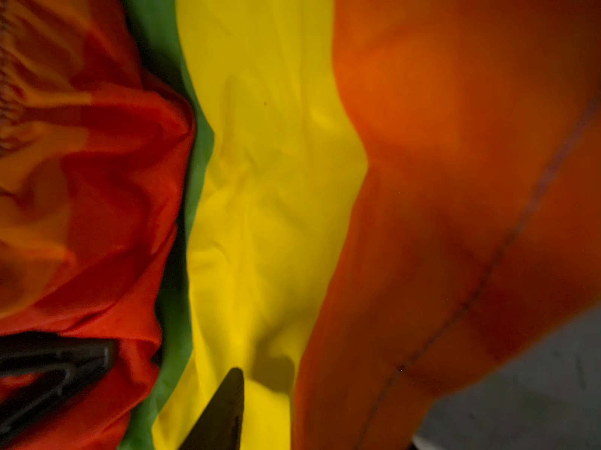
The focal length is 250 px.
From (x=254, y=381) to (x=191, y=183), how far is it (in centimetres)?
9.0

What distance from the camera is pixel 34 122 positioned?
7.7 centimetres

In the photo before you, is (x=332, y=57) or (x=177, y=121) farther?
(x=177, y=121)

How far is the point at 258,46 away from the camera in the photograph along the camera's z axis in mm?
85

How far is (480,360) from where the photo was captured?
77mm

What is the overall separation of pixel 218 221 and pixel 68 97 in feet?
0.211

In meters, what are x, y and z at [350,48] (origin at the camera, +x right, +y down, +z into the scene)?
(0.012, -0.040, 0.063)

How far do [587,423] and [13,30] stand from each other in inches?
7.65

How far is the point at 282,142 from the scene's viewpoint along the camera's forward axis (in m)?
0.086

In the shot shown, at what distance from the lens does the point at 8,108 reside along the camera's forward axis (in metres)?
0.073

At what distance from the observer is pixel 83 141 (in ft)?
0.284

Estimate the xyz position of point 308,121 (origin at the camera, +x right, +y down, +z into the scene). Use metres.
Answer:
(0.002, -0.029, 0.077)

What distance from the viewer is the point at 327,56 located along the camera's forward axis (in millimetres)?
67

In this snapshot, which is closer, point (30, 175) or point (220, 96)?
point (30, 175)

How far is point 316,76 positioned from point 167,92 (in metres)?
0.079

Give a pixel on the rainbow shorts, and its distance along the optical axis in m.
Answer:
(267, 194), 0.093 m

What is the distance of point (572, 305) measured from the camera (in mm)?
67

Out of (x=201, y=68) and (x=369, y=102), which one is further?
(x=201, y=68)
